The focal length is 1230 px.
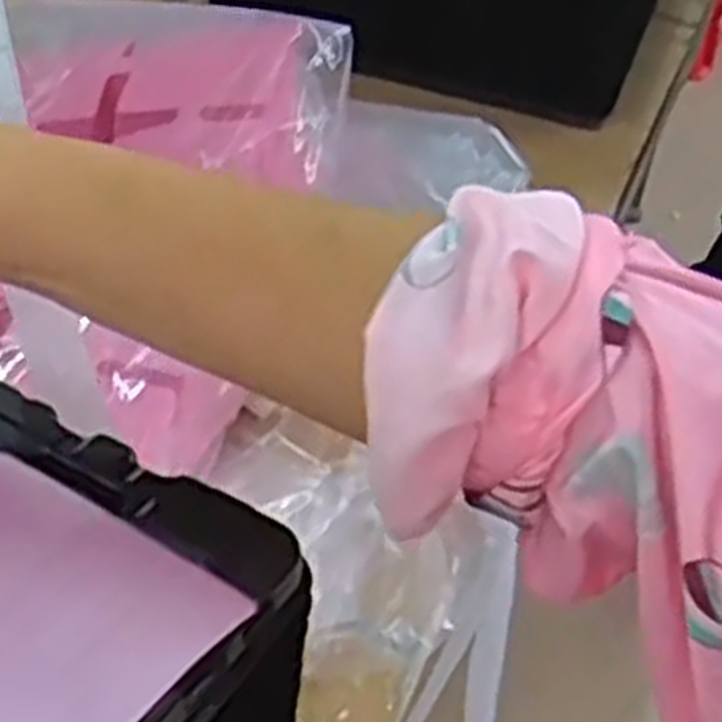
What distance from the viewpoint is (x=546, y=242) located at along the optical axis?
28.8 centimetres

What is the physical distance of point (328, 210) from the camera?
300 mm

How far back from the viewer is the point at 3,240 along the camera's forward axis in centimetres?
28.9

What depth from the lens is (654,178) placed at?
7.044ft

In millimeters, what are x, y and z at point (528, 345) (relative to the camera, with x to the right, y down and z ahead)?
(39, -4, 289)

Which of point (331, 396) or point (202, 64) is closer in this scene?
point (331, 396)

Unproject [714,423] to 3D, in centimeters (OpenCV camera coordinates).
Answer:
(7.9, 1.4, 28.1)

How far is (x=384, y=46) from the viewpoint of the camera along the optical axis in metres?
0.966

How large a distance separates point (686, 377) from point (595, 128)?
0.690 metres

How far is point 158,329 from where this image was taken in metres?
0.311

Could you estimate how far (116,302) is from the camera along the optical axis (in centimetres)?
30.3

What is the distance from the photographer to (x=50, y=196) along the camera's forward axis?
11.18 inches

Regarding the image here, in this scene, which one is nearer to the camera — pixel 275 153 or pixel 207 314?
pixel 207 314

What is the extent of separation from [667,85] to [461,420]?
817 millimetres

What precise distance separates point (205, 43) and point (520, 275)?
0.428 metres

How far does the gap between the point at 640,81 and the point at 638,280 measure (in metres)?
0.746

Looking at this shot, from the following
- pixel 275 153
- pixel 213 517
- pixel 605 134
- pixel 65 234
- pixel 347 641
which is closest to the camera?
pixel 65 234

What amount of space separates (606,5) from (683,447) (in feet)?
2.352

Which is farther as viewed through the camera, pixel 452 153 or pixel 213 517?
pixel 452 153

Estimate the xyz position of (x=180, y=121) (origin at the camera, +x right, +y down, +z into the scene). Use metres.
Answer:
(-0.093, -0.123, 0.625)

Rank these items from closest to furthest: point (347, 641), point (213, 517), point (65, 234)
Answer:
point (65, 234), point (213, 517), point (347, 641)

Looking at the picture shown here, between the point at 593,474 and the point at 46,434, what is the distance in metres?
0.149

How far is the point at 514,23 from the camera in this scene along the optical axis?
3.061 feet
